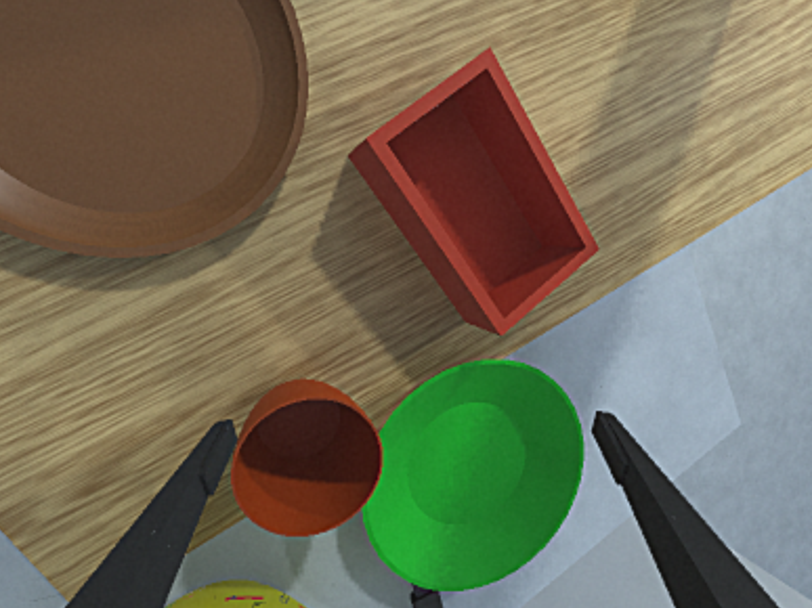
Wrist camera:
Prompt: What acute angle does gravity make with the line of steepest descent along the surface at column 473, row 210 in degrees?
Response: about 90°

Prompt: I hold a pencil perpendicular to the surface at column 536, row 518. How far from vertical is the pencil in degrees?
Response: about 35°

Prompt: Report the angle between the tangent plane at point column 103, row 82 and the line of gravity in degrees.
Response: about 90°

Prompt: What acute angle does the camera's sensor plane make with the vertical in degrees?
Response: about 71°

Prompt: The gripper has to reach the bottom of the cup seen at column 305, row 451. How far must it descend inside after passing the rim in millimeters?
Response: about 58 mm

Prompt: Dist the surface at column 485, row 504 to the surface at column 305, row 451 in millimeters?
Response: about 128 mm

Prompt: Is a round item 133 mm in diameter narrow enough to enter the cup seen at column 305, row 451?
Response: no

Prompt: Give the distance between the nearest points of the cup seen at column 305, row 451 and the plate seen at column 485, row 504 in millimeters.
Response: about 11 mm

